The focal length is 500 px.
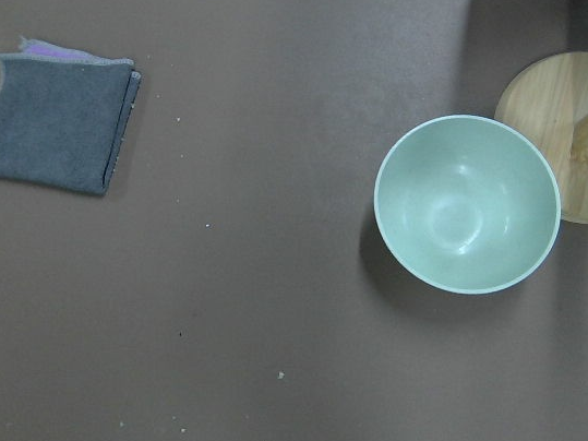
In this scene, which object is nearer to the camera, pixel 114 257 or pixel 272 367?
pixel 272 367

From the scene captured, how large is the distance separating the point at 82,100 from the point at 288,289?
253 mm

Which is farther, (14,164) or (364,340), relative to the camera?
(14,164)

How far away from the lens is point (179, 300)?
1.407 ft

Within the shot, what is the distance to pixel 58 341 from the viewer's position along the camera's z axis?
0.431 m

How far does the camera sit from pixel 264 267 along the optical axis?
42.8 cm

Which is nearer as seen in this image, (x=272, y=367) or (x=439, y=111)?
(x=272, y=367)

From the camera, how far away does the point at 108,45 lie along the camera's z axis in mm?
483

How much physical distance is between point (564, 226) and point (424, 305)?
13.5 cm

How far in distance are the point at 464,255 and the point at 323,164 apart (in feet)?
0.463

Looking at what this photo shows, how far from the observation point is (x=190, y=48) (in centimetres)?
47.5

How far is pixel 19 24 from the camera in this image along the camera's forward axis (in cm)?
49.6

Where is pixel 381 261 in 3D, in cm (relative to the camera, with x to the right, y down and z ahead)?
(7.3, 3.4, 42.0)

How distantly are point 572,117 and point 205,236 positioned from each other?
0.328m

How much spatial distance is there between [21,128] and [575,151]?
48.5 cm

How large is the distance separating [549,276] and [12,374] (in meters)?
0.450

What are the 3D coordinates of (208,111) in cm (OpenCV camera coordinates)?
(-7.7, -9.9, 46.0)

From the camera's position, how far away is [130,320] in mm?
429

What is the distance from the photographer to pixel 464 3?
1.508 feet

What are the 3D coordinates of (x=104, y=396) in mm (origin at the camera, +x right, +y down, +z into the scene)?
(-154, 143, 419)

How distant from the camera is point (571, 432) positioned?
0.382 meters
